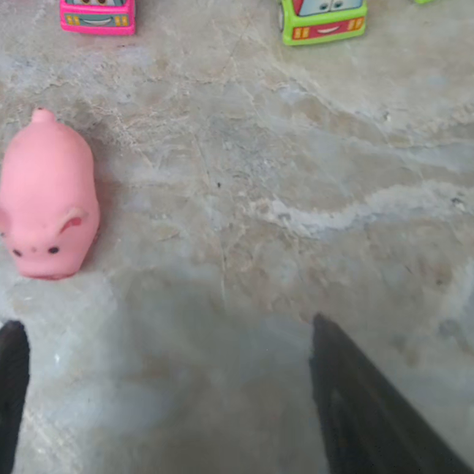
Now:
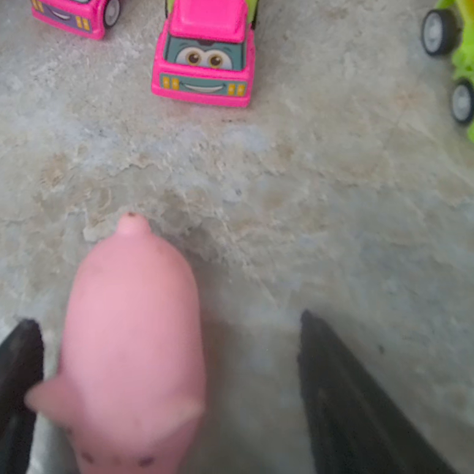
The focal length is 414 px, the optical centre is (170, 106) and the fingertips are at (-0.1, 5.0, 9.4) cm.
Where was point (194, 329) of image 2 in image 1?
[86, 175]
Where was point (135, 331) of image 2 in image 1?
[42, 176]
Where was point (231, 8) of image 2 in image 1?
out of view
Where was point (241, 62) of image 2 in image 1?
out of view
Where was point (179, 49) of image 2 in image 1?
out of view
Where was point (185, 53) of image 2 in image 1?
out of view
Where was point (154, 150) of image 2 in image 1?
[68, 73]
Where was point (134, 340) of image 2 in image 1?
[41, 181]
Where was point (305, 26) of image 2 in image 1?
out of view
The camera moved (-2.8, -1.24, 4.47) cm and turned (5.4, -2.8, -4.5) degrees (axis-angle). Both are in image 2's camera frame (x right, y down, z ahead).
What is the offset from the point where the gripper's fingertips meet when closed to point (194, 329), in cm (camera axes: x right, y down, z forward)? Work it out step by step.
Same point in image 1: (86, 175)
Lens distortion: small
Without the rotation = (86, 175) rotated by (-5.4, 2.8, 4.5) degrees = (99, 209)
Disparity in y = 209 - 329 = -120 px
Pixels from centre = 209 - 106 = 103 px
Depth = (focal length × move down - pixels from centre × move ahead) / disparity = (414 × (-1.24) - 103 × 4.47) / (-120) = (-513.36 - 460.41) / (-120) = -973.77 / (-120) = 8.1 cm
Right of the camera ≈ 0.5 cm
Down from the camera ≈ 4.1 cm
From the fingertips = (right, down, depth) - fingertips = (0.5, 4.1, 8.1) - (-0.1, 5.0, 9.4) = (0.6, -0.9, -1.3) cm
If I closed now, would that point be between the fingertips? maybe
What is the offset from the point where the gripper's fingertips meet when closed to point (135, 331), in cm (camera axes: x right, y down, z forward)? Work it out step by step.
Same point in image 1: (42, 176)
Lens distortion: small
Without the rotation = (42, 176) rotated by (-5.4, 2.8, 4.5) degrees = (55, 206)
Disparity in y = 206 - 331 = -125 px
Pixels from centre = 206 - 106 = 100 px
Depth = (focal length × move down - pixels from centre × move ahead) / disparity = (414 × (-1.24) - 100 × 4.47) / (-125) = (-513.36 - 447) / (-125) = -960.36 / (-125) = 7.7 cm
Right of the camera ≈ -0.6 cm
Down from the camera ≈ 3.9 cm
From the fingertips = (right, down, depth) - fingertips = (-0.6, 3.9, 7.7) - (-0.1, 5.0, 9.4) = (-0.5, -1.1, -1.7) cm
If I closed now, would that point be between the fingertips? maybe
